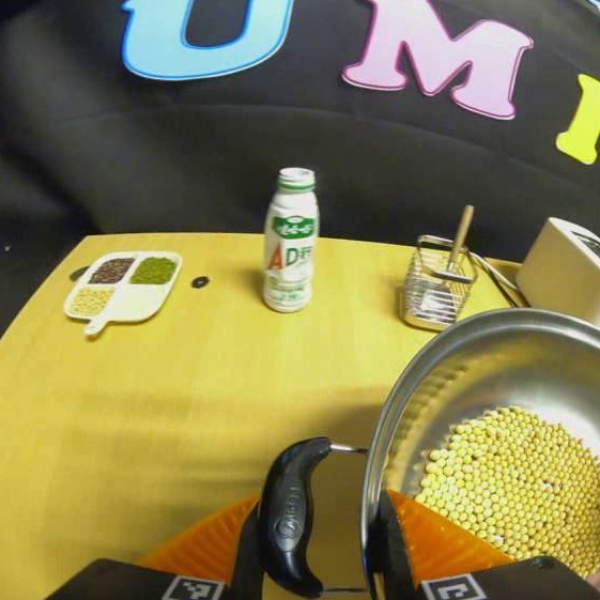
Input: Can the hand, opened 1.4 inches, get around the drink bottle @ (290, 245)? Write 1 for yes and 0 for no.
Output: 0
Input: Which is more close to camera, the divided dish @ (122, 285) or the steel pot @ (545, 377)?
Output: steel pot
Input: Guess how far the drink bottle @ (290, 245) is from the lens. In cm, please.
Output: 38.1
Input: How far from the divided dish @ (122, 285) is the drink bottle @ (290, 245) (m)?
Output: 0.261
